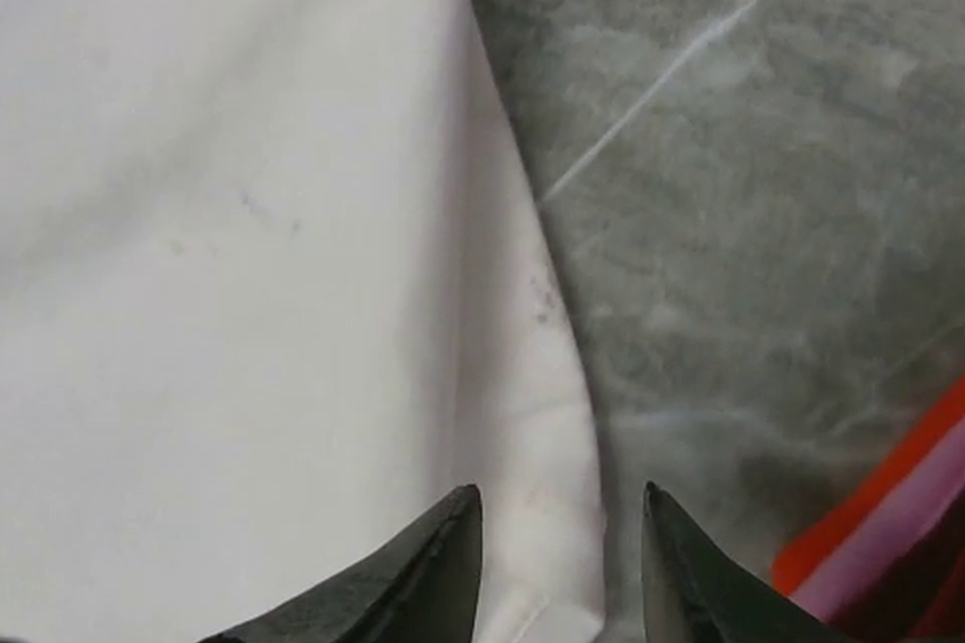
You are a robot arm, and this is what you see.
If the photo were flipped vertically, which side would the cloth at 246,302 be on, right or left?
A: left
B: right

A

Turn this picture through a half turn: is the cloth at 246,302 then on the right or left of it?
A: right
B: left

A

